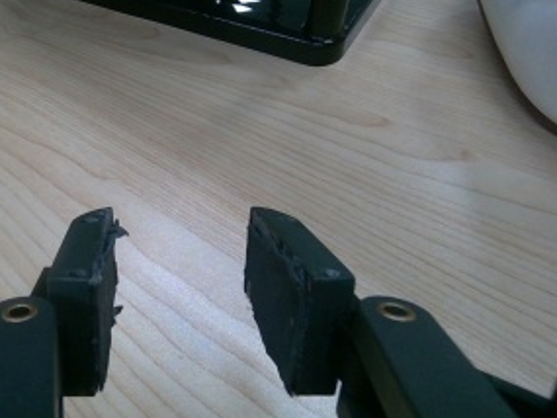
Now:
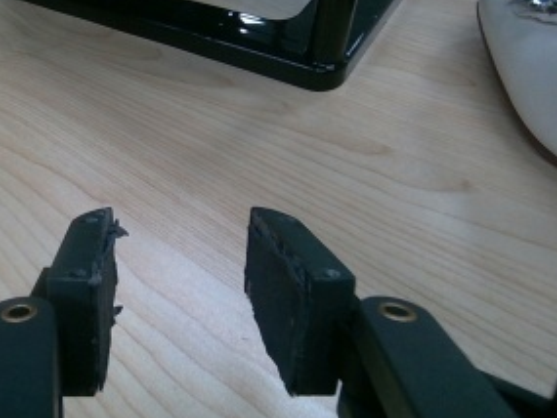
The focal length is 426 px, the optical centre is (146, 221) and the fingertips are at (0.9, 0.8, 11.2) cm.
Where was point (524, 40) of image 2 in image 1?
[522, 7]
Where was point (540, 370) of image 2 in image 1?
[541, 330]
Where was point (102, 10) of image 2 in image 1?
out of view
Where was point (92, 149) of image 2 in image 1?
[92, 128]
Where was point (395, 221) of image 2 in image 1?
[396, 191]
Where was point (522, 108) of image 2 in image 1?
[521, 77]
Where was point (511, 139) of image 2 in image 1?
[509, 108]
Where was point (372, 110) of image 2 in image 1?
[370, 83]
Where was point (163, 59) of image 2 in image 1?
[160, 38]
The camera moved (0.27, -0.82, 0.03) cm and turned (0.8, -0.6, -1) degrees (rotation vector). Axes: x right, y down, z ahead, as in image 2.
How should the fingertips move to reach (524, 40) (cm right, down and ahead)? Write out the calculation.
Match in image 1: (522, 7)
Lens distortion: small
Without the rotation = (522, 7) rotated by (-0.8, 0.6, 1) degrees = (531, 19)
Parallax in y = 19 - 40 = -21 px
Pixels from centre = 19 - 221 = -202 px
Depth = (focal length * move down - pixels from centre * move ahead) / parallax = (426 * (-0.82) - (-202) * 0.03) / (-21) = (-349.32 - (-6.06)) / (-21) = -343.26 / (-21) = 16.3 cm
Right of the camera ~ 14.6 cm
Down from the camera ~ -7.0 cm
From the fingertips = (right, down, depth) - fingertips = (14.6, -7.0, 16.3) - (0.9, 0.8, 11.2) = (13.7, -7.8, 5.1) cm
Is that point where the fingertips would close? no
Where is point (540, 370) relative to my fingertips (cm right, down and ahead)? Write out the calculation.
Match in image 1: (541, 330)
Lens distortion: small
Without the rotation = (541, 330) rotated by (-0.8, 0.6, 1) degrees = (549, 344)
Parallax in y = 344 - 370 = -26 px
Pixels from centre = 344 - 221 = 123 px
Depth = (focal length * move down - pixels from centre * move ahead) / parallax = (426 * (-0.82) - 123 * 0.03) / (-26) = (-349.32 - 3.69) / (-26) = -353.01 / (-26) = 13.6 cm
Right of the camera = (x - centre x) * depth / focal length = (540 - 146) * 13.6 / 426 = 12.6 cm
Down from the camera = (y - centre y) * depth / focal length = (370 - 221) * 13.6 / 426 = 4.8 cm
From the fingertips = (right, down, depth) - fingertips = (12.6, 4.8, 13.6) - (0.9, 0.8, 11.2) = (11.7, 4.0, 2.4) cm
Is that point where the fingertips would close? no
